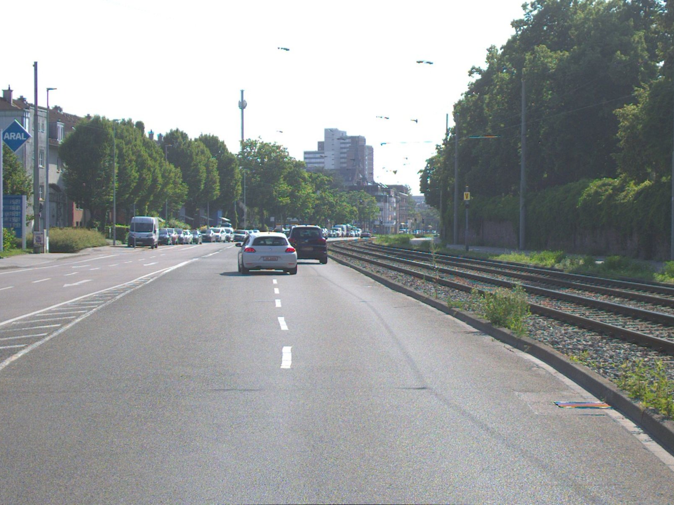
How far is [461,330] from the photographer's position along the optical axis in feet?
68.9

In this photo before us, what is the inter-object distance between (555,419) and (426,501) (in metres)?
3.52

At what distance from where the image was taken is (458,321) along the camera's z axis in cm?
2314

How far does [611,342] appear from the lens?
63.0 feet

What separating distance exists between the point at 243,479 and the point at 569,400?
16.4 feet

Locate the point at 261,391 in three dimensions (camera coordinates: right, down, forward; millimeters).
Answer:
(-700, 1278, 13401)

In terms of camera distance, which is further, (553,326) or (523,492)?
(553,326)

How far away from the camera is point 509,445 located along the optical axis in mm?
10197

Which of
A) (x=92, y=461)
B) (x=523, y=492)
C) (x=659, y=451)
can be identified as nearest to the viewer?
(x=523, y=492)

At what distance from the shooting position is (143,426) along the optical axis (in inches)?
428

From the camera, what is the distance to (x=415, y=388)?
45.2ft

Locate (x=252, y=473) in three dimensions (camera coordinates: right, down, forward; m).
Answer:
(-0.52, 1.37, 8.99)

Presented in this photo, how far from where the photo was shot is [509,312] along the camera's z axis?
21.3 metres

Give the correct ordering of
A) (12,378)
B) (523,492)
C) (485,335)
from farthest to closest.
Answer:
(485,335), (12,378), (523,492)

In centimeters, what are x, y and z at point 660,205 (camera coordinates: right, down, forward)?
(1292, -186, 5768)

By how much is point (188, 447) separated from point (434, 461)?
1.68m

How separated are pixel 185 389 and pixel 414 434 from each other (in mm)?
3365

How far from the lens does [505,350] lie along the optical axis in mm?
17945

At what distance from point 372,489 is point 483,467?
1.17 metres

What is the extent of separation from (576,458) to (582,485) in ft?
2.86

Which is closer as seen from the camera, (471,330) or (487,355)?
(487,355)

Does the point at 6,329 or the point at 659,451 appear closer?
the point at 659,451

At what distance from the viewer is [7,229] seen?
78.8 meters
